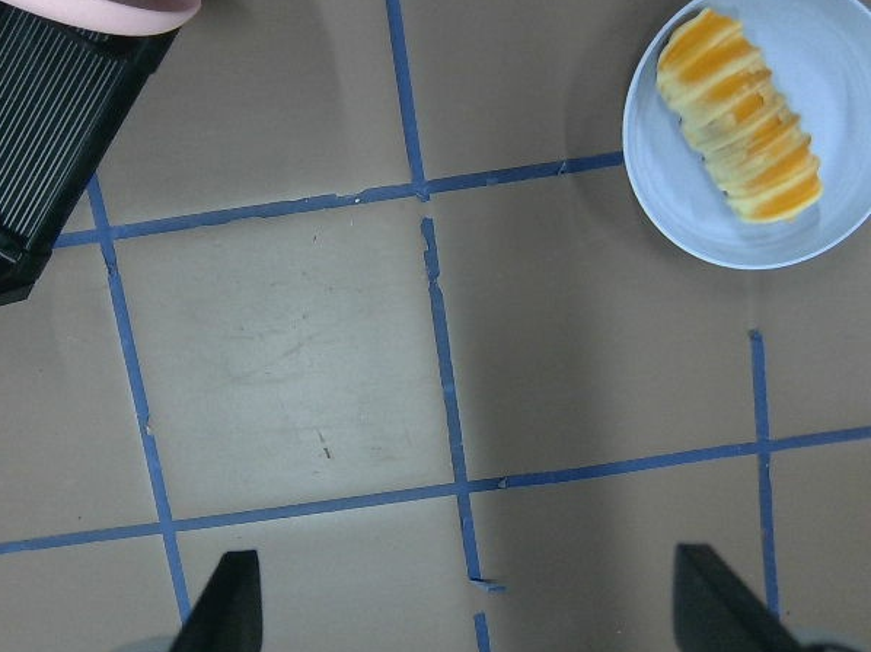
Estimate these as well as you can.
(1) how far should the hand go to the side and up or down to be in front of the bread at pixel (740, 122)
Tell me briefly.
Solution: Translate 20.5 cm to the right and 15.5 cm up.
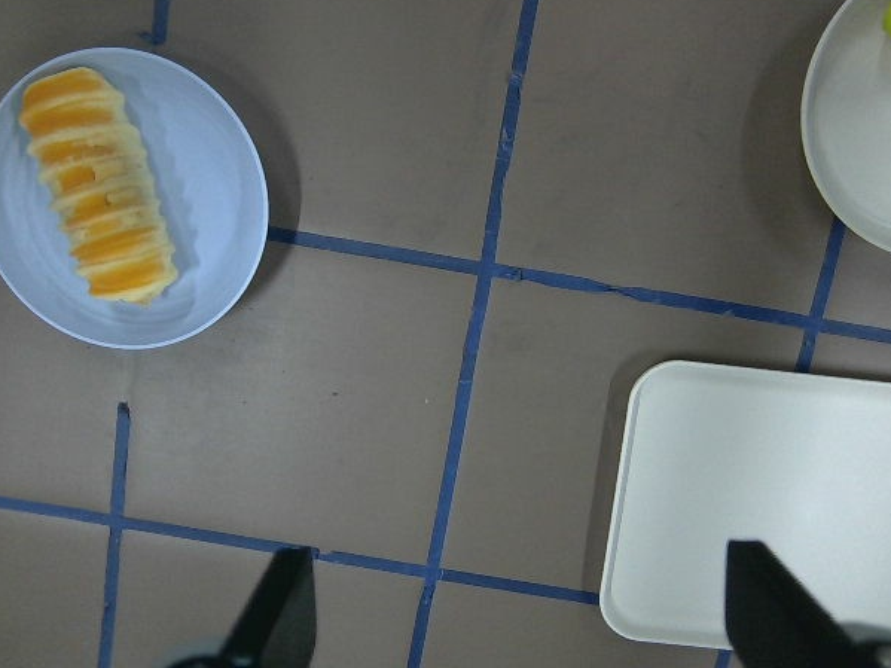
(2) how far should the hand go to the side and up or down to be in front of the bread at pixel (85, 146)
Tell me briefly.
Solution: Translate 25.4 cm to the left and 13.1 cm up.
